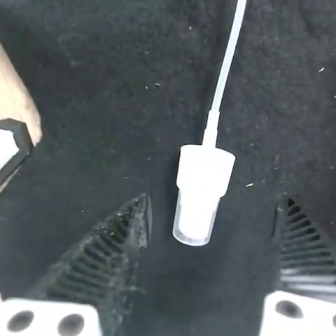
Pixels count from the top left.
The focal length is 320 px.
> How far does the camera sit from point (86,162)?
~14.6cm
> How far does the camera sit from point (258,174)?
~15.0cm
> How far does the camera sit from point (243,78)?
~13.8cm
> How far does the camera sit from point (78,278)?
~9.0cm
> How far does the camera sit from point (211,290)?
~16.7cm
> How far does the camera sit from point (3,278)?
~16.0cm
